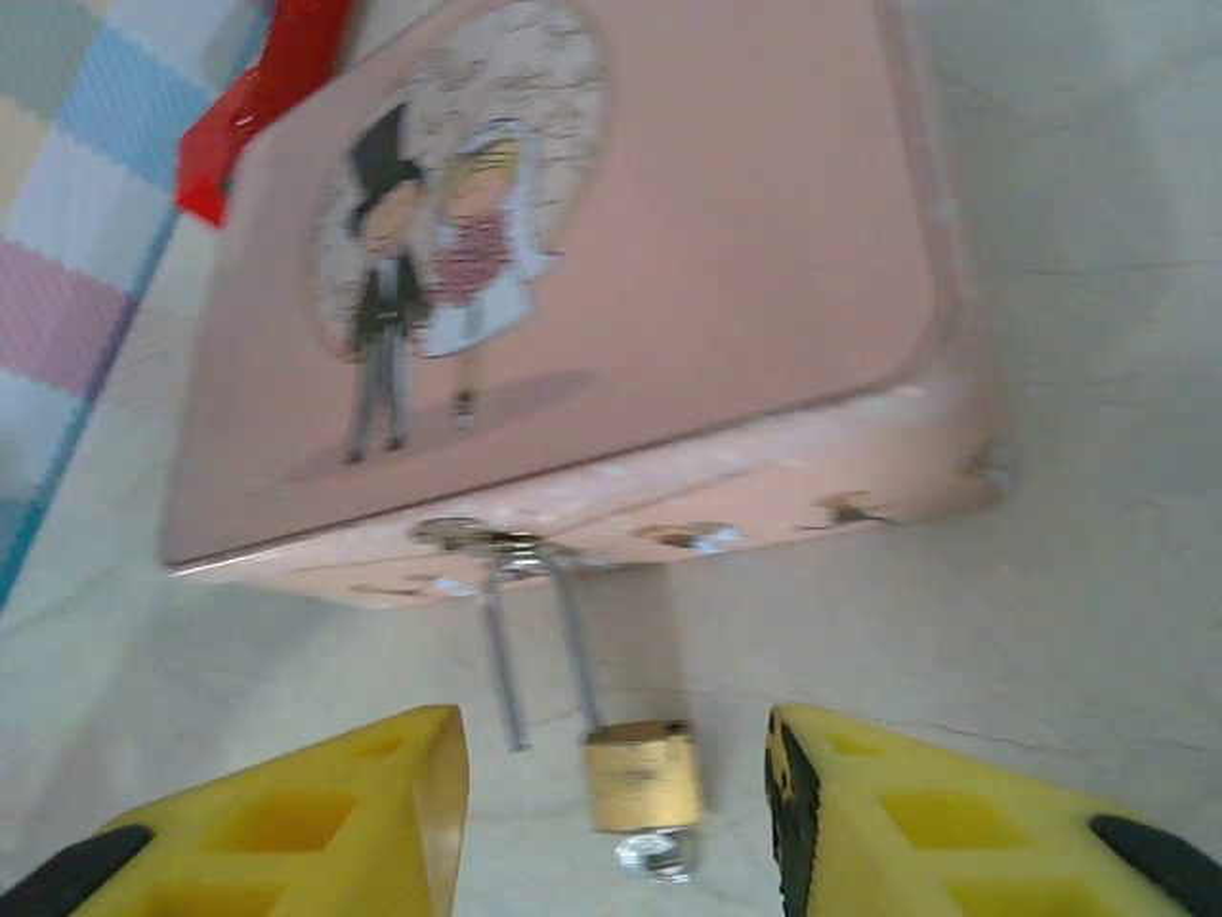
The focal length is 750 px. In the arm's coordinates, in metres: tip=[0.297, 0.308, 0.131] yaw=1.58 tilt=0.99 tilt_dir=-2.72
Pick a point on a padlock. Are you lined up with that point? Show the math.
Padlock: at (642, 774)
Going straight down, the gripper lands at: (866, 764)
Error right in the image ≈ -0.052 m
Error up in the image ≈ -0.002 m
Image right, in the arm's axes = (cos(yaw), sin(yaw)) = (cos(1.58), sin(1.58)) = (-0.009, 1.000)
Image up, in the arm's axes = (-sin(yaw), cos(yaw)) = (-1.000, -0.009)
Move = error right × image right + error up × image up = -0.052 × (-0.009, 1.000) + (-0.002) × (-1.000, -0.009) = (0.002, -0.052) m
Goal = tip + move = (0.297, 0.308) + (0.002, -0.052) = (0.299, 0.256) m
Length of the move = √(0.002² + (-0.052)²) = 0.052 m
Lined up (within 0.02 m)? 0.052 ≥ 0.02, so no
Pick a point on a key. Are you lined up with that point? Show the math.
Key: at (659, 854)
Going straight down, the gripper lands at: (866, 764)
Error right in the image ≈ -0.059 m
Error up in the image ≈ -0.022 m
Image right, in the arm's axes = (cos(yaw), sin(yaw)) = (cos(1.58), sin(1.58)) = (-0.009, 1.000)
Image up, in the arm's axes = (-sin(yaw), cos(yaw)) = (-1.000, -0.009)
Move = error right × image right + error up × image up = -0.059 × (-0.009, 1.000) + (-0.022) × (-1.000, -0.009) = (0.023, -0.059) m
Goal = tip + move = (0.297, 0.308) + (0.023, -0.059) = (0.320, 0.249) m
Length of the move = √(0.023² + (-0.059)²) = 0.063 m
Lined up (within 0.02 m)? 0.063 ≥ 0.02, so no
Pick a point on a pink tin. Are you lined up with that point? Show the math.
Pink tin: at (766, 230)
Going straight down, the gripper lands at: (866, 764)
Error right in the image ≈ 0.018 m, ignoring height (the point only appears left of the landing spot because of the viewpoint)
Error up in the image ≈ 0.094 m
Image right, in the arm's axes = (cos(yaw), sin(yaw)) = (cos(1.58), sin(1.58)) = (-0.009, 1.000)
Image up, in the arm's axes = (-sin(yaw), cos(yaw)) = (-1.000, -0.009)
Move = error right × image right + error up × image up = 0.018 × (-0.009, 1.000) + 0.094 × (-1.000, -0.009) = (-0.094, 0.017) m
Goal = tip + move = (0.297, 0.308) + (-0.094, 0.017) = (0.203, 0.325) m
Length of the move = √((-0.094)² + 0.017²) = 0.096 m
Lined up (within 0.02 m)? 0.096 ≥ 0.02, so no
